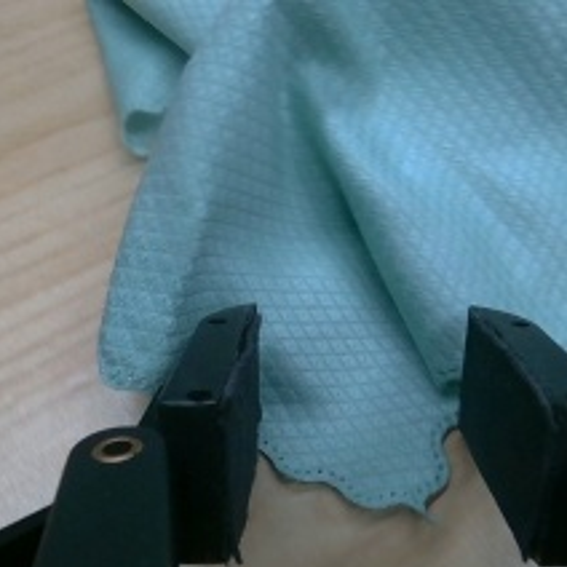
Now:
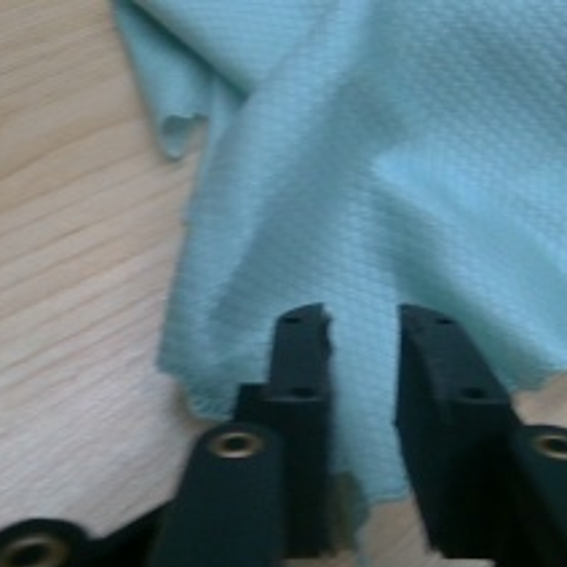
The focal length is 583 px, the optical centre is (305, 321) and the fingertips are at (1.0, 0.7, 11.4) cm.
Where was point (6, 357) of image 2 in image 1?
out of view
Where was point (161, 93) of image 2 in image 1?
[128, 86]
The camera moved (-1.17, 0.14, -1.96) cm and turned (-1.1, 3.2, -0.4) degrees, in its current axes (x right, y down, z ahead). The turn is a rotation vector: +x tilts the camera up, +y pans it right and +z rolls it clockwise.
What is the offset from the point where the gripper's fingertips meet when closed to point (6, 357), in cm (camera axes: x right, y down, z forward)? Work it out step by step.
Same point in image 1: out of view, so can't triangulate
Estimated depth: about 12.7 cm
Right of the camera = (x - centre x) * depth / focal length = (6 - 305) * 12.7 / 583 = -6.5 cm
Down from the camera = (y - centre y) * depth / focal length = (357 - 321) * 12.7 / 583 = 0.8 cm
Offset = (right, down, depth) - fingertips = (-6.5, 0.8, 12.7) - (1.0, 0.7, 11.4) = (-7.5, 0.1, 1.3) cm
Would the fingertips close on that exact spot? no
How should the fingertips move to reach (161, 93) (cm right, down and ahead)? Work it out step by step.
Same point in image 1: (128, 86)
Lens distortion: small
Without the rotation = (128, 86) rotated by (1.1, -3.2, 0.4) degrees = (92, 67)
Shift in x = 92 - 161 = -69 px
Pixels from centre = 92 - 305 = -213 px
Depth = (focal length * move right - pixels from centre * move ahead) / shift = (583 * (-1.17) - (-213) * (-1.96)) / (-69) = (-682.11 - 417.48) / (-69) = -1099.59 / (-69) = 15.9 cm
Right of the camera = (x - centre x) * depth / focal length = (161 - 305) * 15.9 / 583 = -3.9 cm
Down from the camera = (y - centre y) * depth / focal length = (93 - 321) * 15.9 / 583 = -6.2 cm
Offset = (right, down, depth) - fingertips = (-3.9, -6.2, 15.9) - (1.0, 0.7, 11.4) = (-4.9, -6.9, 4.5) cm
Would the fingertips close on that exact spot? no
